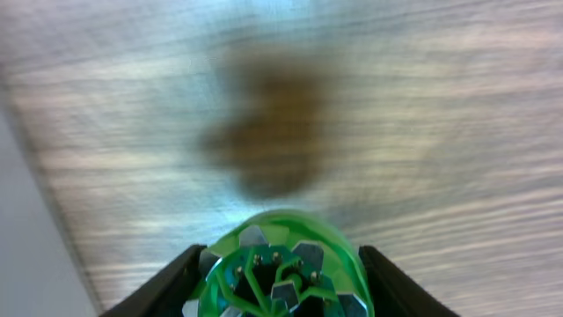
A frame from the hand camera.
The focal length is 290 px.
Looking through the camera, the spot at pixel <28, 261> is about 12.7cm away.
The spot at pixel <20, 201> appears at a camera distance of 11.8cm.
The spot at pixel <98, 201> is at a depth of 12.6cm.
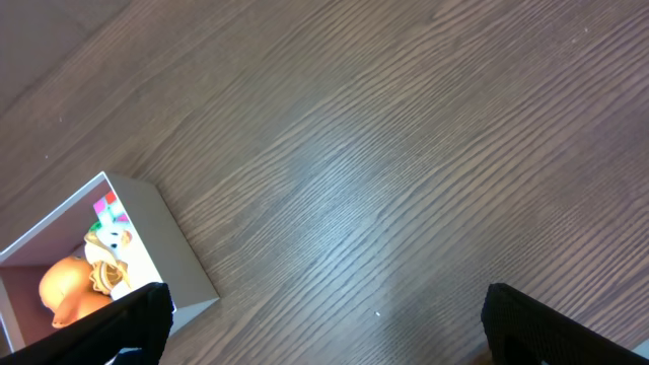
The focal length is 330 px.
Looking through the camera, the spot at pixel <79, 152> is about 51.7cm away.
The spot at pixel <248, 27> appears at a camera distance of 49.9cm.
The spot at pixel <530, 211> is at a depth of 37.1cm.
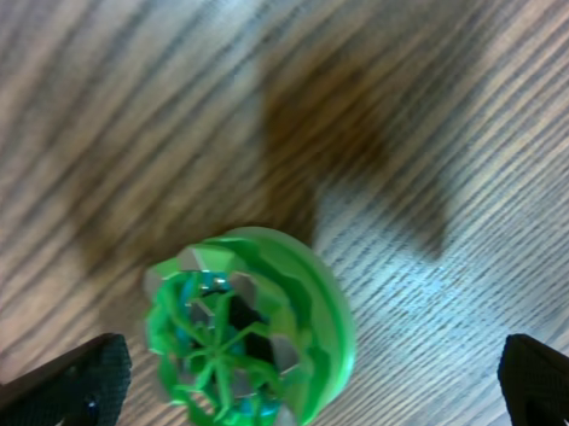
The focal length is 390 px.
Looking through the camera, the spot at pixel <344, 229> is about 11.3cm away.
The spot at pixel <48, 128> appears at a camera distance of 10.3cm.
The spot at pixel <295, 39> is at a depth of 9.4cm.
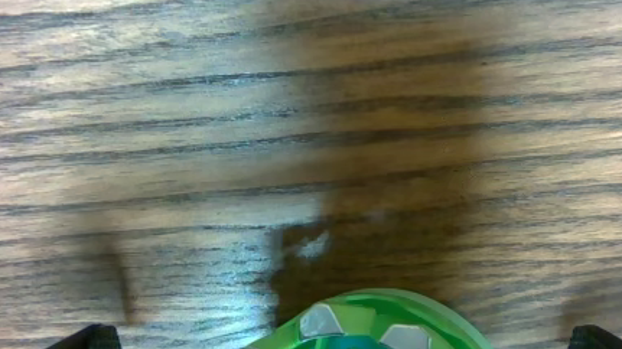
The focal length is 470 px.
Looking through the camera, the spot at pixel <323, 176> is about 9.2cm away.
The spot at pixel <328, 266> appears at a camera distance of 9.8cm.
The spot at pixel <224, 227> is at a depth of 9.7cm.
